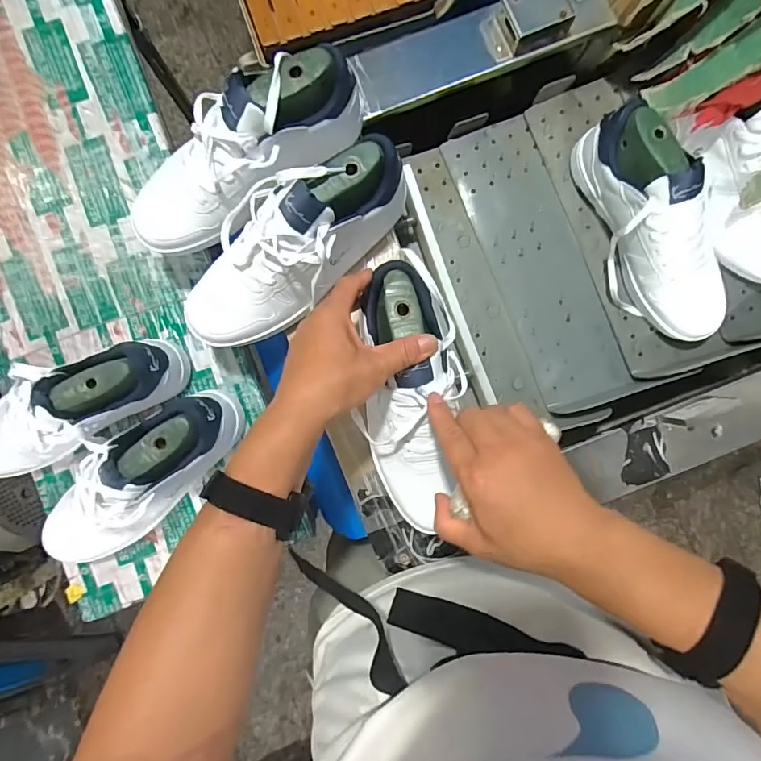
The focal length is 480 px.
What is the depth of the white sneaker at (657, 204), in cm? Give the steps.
Edges: (623, 103), (700, 342)
True span parallel to the image plane ~ 29.2 cm
Apparent span = sqrt((700 - 623)**2 + (342 - 103)**2) = 251 px
Depth = focal length * true span / apparent span = 480 * 29.2 / 251 = 55.8 cm
